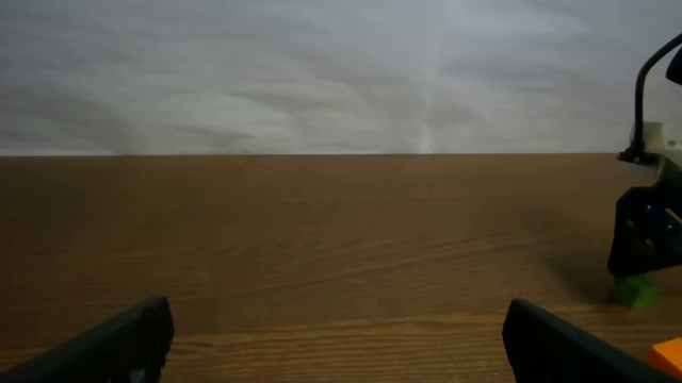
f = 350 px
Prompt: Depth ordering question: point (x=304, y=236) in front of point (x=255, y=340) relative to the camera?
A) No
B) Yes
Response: A

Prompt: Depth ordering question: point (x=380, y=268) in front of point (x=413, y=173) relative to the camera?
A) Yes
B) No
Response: A

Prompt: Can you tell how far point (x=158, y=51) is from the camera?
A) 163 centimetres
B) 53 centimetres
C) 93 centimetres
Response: B

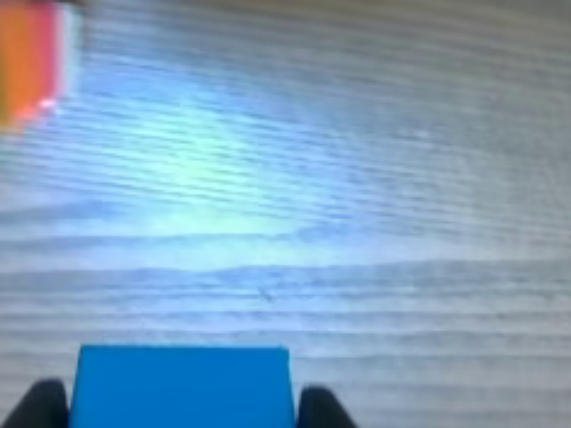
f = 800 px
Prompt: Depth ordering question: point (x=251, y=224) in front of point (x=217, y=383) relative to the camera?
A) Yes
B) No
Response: B

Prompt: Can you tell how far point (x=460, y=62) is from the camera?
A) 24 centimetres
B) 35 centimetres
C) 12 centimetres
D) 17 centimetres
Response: A

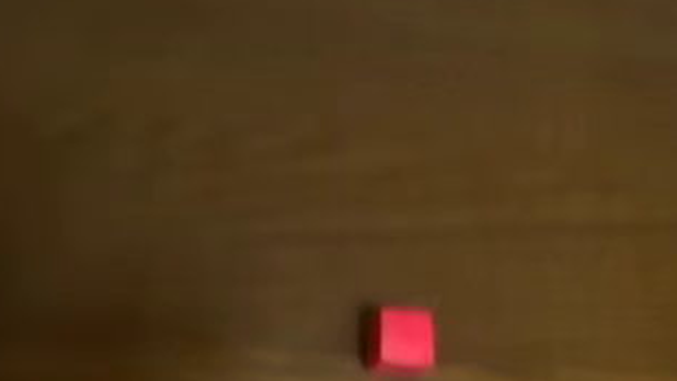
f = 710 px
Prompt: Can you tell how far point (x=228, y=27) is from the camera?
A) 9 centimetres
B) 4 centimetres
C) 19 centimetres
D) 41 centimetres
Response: D

